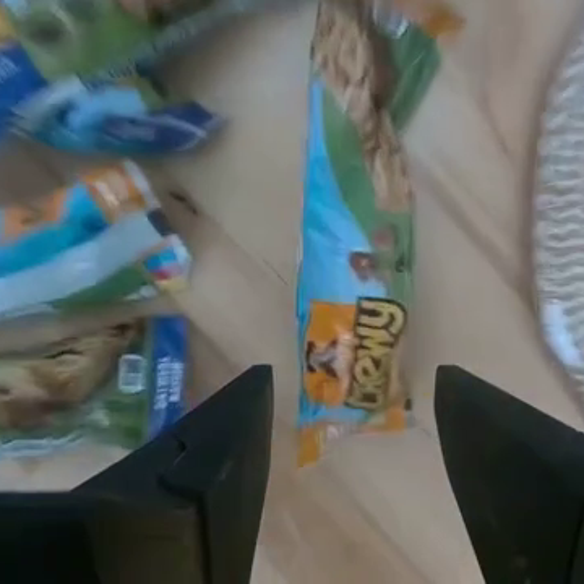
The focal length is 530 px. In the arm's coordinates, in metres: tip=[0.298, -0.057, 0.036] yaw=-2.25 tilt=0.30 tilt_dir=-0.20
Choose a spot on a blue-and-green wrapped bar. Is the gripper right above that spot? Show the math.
Blue-and-green wrapped bar: pixel (356, 258)
Going straight down, the gripper lands at: (360, 360)
Gap right in the image ≈ -0.001 m
Gap up in the image ≈ 0.025 m
Image right, in the arm's axes = (cos(yaw), sin(yaw)) = (cos(-2.25), sin(-2.25)) = (-0.628, -0.778)
Image up, in the arm's axes = (-sin(yaw), cos(yaw)) = (0.778, -0.628)
Move = gap right × image right + gap up × image up = -0.001 × (-0.628, -0.778) + 0.025 × (0.778, -0.628) = (0.020, -0.015) m
New position = tip + move = (0.298, -0.057) + (0.020, -0.015) = (0.318, -0.072) m
Length of the move = √(0.020² + (-0.015)²) = 0.025 m
Lined up (within 0.02 m)? 0.025 ≥ 0.02, so no
